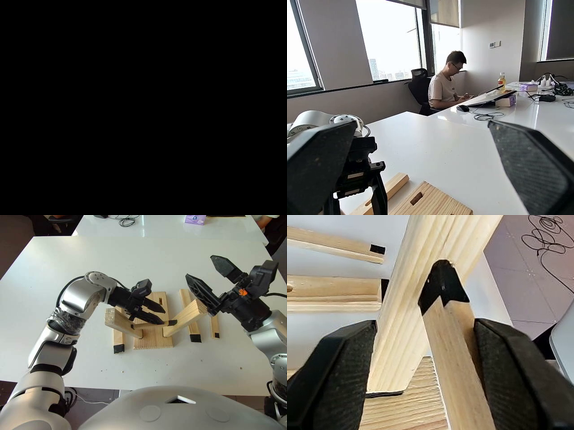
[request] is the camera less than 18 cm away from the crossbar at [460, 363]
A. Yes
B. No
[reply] A
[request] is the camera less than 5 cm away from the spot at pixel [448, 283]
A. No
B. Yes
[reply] A
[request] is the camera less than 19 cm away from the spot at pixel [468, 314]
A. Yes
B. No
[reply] A
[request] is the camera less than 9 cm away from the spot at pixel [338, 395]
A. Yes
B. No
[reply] A
